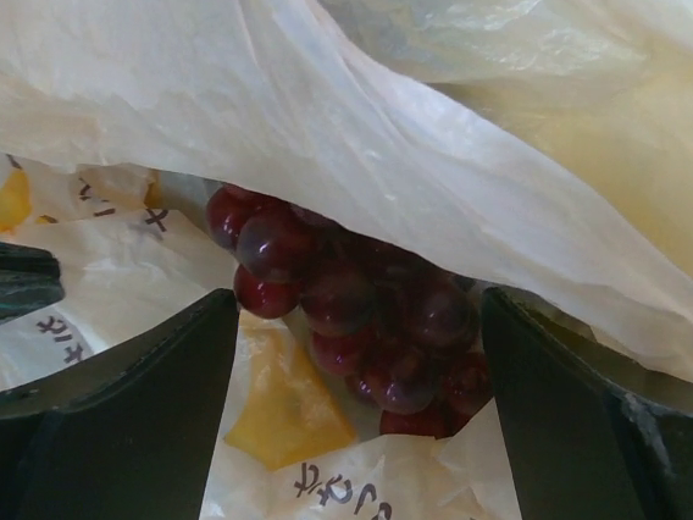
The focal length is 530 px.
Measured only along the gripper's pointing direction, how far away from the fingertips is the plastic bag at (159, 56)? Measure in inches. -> Approximately 0.8 in
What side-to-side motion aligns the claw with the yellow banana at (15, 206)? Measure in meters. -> 0.110 m to the left
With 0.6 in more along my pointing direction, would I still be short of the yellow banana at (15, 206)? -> Yes
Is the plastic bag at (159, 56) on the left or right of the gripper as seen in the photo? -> Left
